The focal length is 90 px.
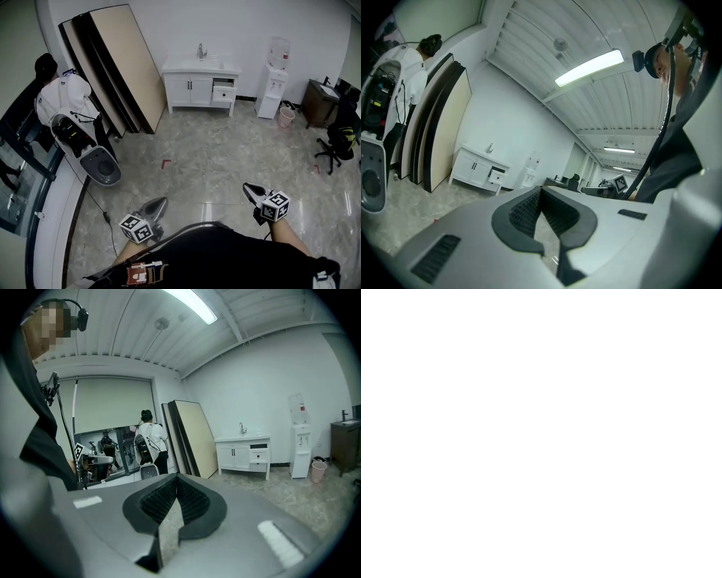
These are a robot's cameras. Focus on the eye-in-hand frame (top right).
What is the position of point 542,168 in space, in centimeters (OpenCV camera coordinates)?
(2.9, 79.4, 278.8)

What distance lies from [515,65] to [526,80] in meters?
0.493

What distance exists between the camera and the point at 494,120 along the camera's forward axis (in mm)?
1911

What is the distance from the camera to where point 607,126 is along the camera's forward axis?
242.2cm

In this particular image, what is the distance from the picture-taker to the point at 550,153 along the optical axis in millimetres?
2954

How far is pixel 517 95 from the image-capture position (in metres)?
2.182

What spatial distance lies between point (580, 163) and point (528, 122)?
11.651 feet

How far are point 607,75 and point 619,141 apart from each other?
9.180 ft

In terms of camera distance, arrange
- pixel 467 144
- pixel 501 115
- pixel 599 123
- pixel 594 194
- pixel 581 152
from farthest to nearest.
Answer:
1. pixel 581 152
2. pixel 599 123
3. pixel 501 115
4. pixel 467 144
5. pixel 594 194

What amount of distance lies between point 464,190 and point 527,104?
2.568 m

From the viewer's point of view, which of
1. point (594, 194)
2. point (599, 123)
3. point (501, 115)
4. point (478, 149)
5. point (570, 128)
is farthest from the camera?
point (570, 128)

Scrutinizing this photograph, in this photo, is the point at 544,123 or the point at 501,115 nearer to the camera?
the point at 501,115

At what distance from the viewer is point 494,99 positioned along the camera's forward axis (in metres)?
1.845

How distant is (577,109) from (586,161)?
321.7 centimetres

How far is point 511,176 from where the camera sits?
2213mm

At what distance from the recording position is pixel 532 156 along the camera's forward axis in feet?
7.206

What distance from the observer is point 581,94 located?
1.853m

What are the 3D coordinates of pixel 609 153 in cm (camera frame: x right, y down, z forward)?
(339.0, 46.0, 372.6)

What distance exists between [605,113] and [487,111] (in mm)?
3018

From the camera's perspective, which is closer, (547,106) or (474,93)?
(474,93)

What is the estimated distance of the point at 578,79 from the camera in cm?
139.9

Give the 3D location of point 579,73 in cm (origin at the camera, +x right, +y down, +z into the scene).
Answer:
(60.9, -111.7, 109.8)

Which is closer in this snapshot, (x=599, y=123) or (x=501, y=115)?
(x=501, y=115)
